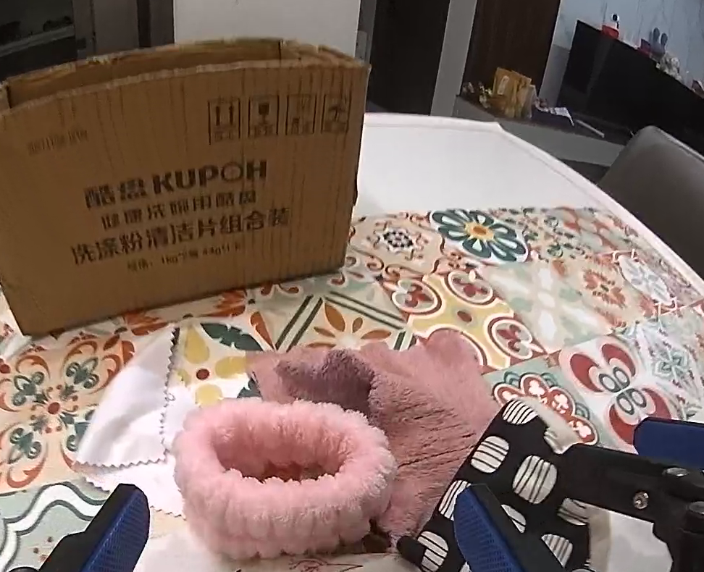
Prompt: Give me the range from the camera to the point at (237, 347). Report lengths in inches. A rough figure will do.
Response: 10

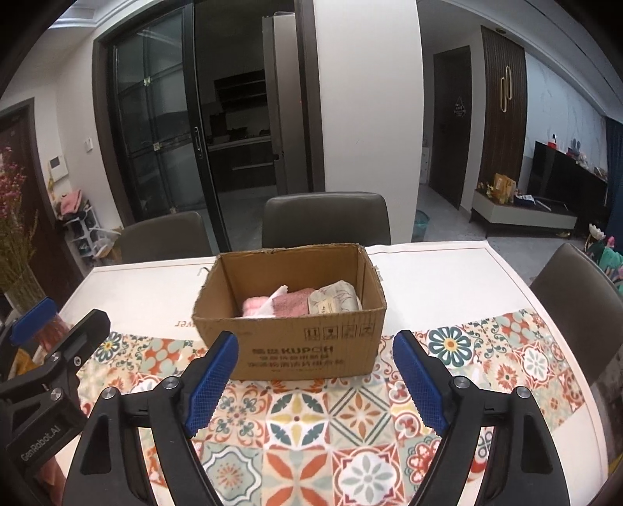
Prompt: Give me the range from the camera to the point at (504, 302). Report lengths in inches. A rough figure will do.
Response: 17

